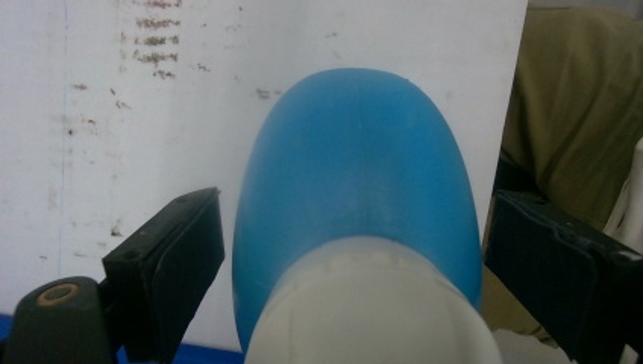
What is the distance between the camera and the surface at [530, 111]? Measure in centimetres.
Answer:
34.9
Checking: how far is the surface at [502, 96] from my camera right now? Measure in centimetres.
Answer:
21.8
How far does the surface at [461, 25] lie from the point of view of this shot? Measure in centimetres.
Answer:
21.4
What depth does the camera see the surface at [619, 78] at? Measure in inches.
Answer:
12.2
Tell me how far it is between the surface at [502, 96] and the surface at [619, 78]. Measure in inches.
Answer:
7.6
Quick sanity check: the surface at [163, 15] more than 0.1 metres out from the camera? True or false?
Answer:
true
